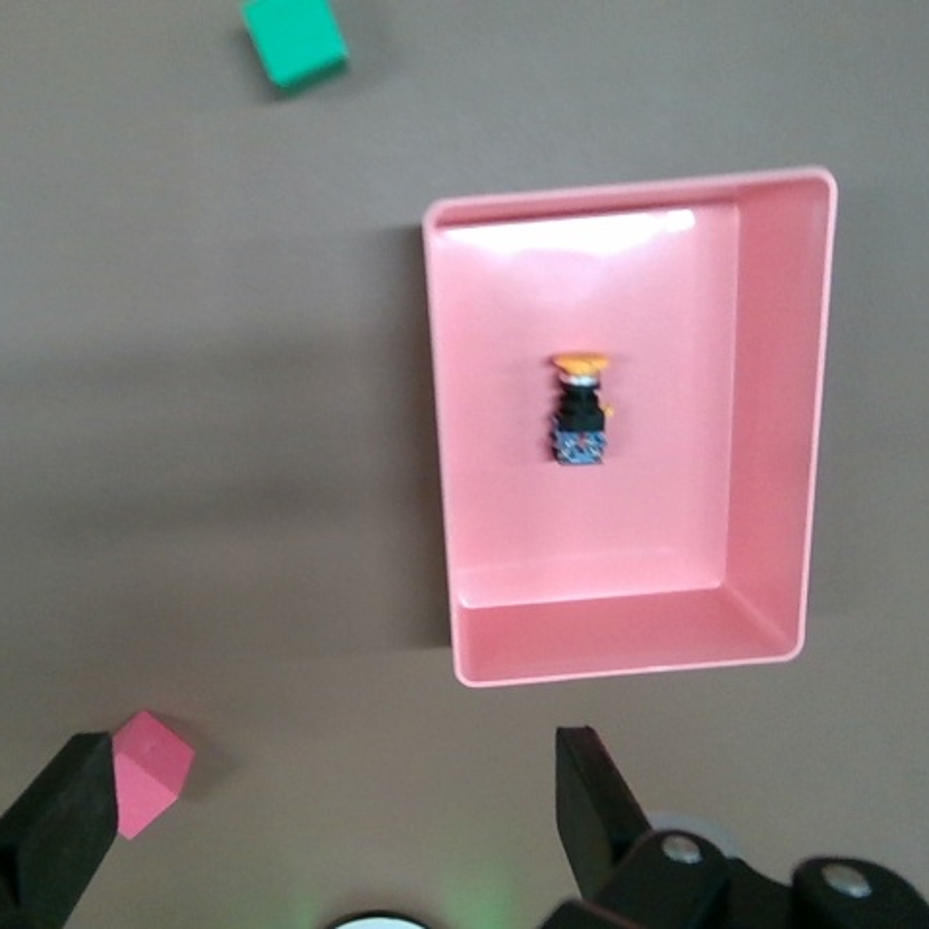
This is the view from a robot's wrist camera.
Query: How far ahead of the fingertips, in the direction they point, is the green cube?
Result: about 13.0 inches
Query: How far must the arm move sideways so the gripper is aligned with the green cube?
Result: left 1.6 inches
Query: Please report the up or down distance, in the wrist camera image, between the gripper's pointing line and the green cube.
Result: up 11.3 inches
